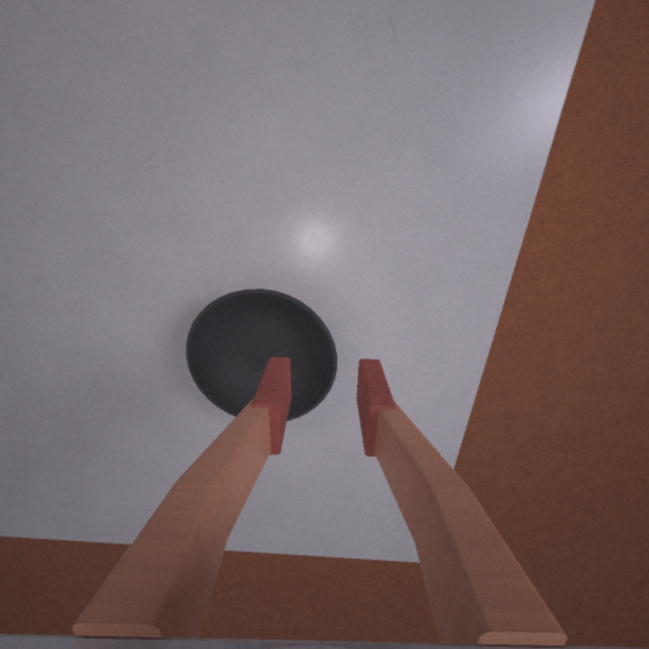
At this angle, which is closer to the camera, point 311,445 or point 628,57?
point 311,445

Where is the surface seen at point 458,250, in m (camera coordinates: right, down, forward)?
(0.110, -0.061, 0.246)

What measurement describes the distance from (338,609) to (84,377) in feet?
6.446

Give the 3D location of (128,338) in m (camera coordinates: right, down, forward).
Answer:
(-0.185, 0.014, 0.282)

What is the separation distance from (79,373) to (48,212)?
5.97 inches

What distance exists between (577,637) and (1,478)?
267.6 centimetres

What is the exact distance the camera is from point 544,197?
82.6cm

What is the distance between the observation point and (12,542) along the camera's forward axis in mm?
1430

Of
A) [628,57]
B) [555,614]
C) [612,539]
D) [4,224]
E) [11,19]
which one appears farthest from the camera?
[555,614]

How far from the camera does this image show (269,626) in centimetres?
165.7

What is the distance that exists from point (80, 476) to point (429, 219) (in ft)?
1.531

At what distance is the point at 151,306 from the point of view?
26.9 cm

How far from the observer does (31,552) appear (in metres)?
1.454

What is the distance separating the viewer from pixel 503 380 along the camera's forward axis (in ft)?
3.429

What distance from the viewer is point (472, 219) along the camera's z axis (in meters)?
0.237

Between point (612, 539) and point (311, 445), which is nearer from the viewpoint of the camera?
point (311, 445)

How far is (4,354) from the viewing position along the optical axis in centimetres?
29.1
